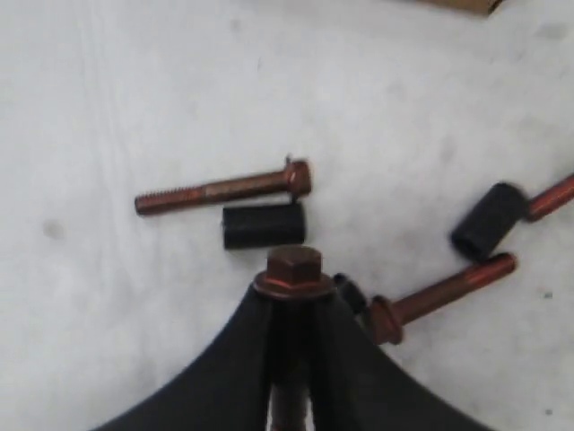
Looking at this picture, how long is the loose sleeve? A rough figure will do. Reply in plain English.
In real life, the loose sleeve is about 0.03 m long.
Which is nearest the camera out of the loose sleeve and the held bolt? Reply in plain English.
From the camera's viewpoint, the closer of the loose sleeve and the held bolt is the held bolt.
